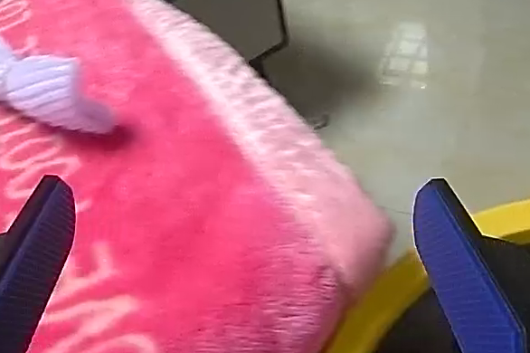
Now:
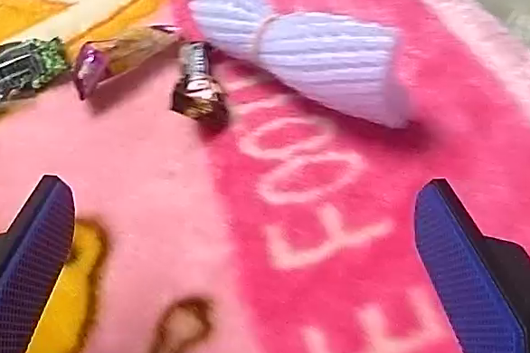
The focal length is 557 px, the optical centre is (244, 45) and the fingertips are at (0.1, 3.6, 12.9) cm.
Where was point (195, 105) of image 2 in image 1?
out of view
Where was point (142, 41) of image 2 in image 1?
out of view
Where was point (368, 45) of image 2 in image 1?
[58, 73]
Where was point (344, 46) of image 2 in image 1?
[45, 76]
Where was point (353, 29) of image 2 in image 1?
[54, 63]
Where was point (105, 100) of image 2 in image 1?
out of view
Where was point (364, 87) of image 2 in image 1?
[59, 104]
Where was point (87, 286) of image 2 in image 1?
out of view
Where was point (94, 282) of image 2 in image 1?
out of view
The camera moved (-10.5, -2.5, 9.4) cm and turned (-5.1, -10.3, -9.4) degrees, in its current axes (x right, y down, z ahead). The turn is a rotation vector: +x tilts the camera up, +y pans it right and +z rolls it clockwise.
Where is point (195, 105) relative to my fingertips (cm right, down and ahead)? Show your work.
In image 1: out of view, so can't triangulate
Depth by eye ≈ 27.5 cm
Right of the camera = (x - centre x) · depth / focal length = (195 - 244) · 27.5 / 557 = -2.4 cm
Down from the camera = (y - centre y) · depth / focal length = (105 - 45) · 27.5 / 557 = 3.0 cm
Offset = (right, down, depth) - fingertips = (-2.4, 3.0, 27.5) - (0.1, 3.6, 12.9) = (-2.5, -0.6, 14.6) cm
Between the fingers? no
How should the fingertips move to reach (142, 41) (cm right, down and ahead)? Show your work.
In image 1: out of view, so can't triangulate
Depth by eye ≈ 32.2 cm
Right of the camera = (x - centre x) · depth / focal length = (142 - 244) · 32.2 / 557 = -5.9 cm
Down from the camera = (y - centre y) · depth / focal length = (41 - 45) · 32.2 / 557 = -0.2 cm
Offset = (right, down, depth) - fingertips = (-5.9, -0.2, 32.2) - (0.1, 3.6, 12.9) = (-6.0, -3.8, 19.3) cm
Between the fingers? no
